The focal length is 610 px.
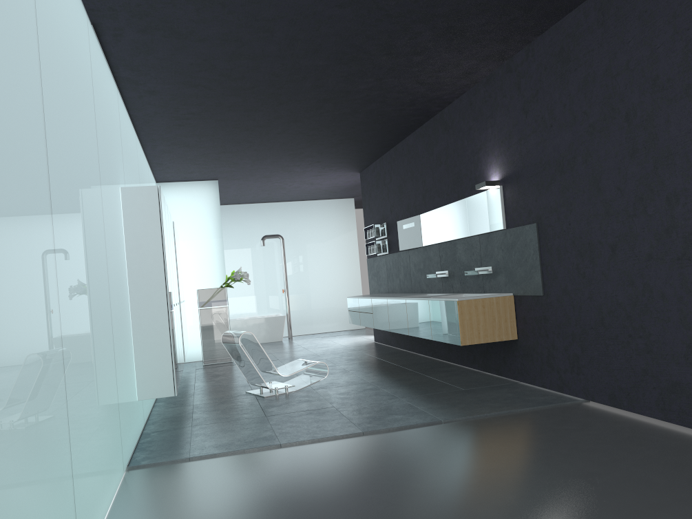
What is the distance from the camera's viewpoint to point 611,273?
5582mm

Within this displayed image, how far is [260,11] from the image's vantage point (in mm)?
5318

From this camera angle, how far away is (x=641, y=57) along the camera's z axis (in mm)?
5040

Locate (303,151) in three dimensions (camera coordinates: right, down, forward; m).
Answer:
(-0.77, -1.93, 11.01)

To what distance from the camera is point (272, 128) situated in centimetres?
922

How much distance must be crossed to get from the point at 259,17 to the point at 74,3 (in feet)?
5.12

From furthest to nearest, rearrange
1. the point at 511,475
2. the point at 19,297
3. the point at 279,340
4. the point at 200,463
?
the point at 279,340 → the point at 200,463 → the point at 511,475 → the point at 19,297

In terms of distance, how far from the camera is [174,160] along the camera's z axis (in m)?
10.8

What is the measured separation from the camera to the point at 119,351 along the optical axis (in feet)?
17.3

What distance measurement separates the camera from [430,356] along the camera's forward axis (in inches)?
404

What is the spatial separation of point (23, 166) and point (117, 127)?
407cm

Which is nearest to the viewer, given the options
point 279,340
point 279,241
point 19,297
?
point 19,297

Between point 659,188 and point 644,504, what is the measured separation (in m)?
2.60

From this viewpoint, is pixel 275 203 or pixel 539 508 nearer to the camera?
pixel 539 508

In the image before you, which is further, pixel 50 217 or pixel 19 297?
pixel 50 217

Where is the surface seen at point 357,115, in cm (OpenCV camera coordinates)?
(17, -209, 894)

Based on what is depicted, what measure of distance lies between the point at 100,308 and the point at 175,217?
8531 millimetres

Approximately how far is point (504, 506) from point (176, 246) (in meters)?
7.55

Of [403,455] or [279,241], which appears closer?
[403,455]

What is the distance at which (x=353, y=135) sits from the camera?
33.1 feet

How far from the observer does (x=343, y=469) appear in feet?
15.0

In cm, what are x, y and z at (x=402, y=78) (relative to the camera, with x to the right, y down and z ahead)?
(68, -219, 742)

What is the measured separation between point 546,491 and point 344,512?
1271mm
